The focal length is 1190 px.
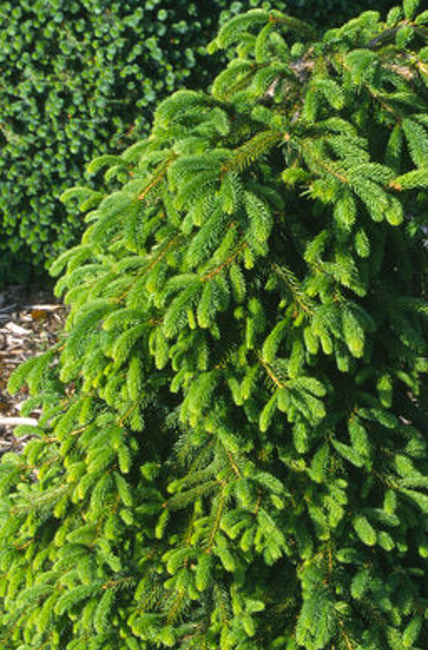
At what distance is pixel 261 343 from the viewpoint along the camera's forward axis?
9.43 feet

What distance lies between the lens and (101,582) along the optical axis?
3.09 m

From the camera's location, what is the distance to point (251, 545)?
293 cm

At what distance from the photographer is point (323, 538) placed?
2.97 metres

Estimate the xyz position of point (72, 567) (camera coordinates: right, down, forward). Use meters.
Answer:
(-0.37, 0.64, 3.11)

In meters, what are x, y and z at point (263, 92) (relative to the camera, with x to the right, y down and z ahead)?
(0.12, -0.55, 2.87)

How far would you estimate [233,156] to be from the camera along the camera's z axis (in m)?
2.70

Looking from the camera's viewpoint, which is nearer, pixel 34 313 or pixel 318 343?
pixel 318 343

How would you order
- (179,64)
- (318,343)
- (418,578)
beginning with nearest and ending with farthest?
(318,343), (418,578), (179,64)

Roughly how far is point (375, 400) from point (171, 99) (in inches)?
35.2

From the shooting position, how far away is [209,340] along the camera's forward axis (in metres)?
2.86

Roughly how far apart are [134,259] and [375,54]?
29.3 inches

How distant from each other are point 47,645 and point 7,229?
261 cm

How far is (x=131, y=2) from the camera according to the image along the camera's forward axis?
4991 millimetres

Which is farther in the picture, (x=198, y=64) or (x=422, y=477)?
(x=198, y=64)

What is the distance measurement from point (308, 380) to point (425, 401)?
0.59m

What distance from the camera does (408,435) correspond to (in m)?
3.04

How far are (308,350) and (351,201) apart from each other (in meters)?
0.35

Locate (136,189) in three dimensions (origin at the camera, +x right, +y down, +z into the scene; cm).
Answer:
(-19, -33, 294)

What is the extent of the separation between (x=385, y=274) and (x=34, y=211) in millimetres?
2694

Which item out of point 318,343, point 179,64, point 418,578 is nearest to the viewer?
point 318,343

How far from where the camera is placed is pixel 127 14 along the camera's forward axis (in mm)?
5025

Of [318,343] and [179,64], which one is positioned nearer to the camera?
[318,343]
